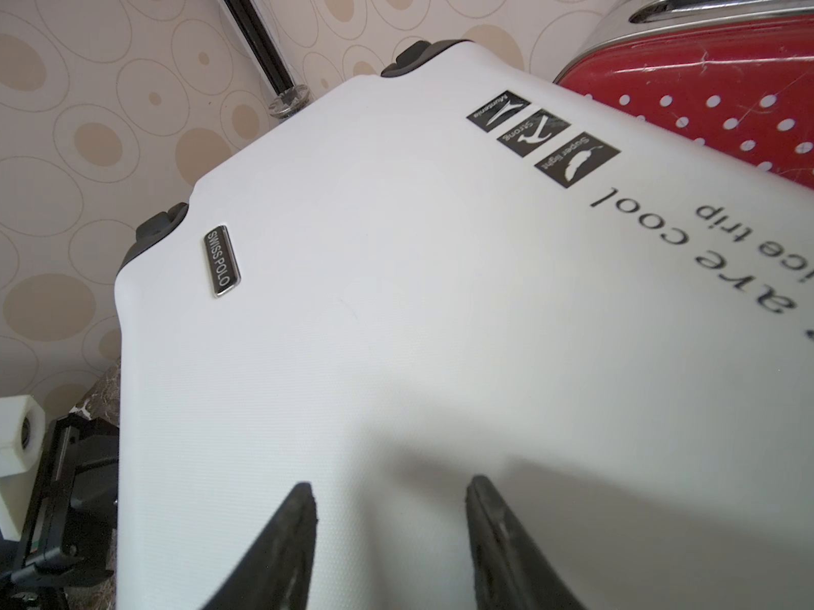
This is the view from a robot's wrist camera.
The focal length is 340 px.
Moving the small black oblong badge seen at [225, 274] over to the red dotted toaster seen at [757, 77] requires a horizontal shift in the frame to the right.
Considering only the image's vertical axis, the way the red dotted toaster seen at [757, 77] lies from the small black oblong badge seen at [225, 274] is up.
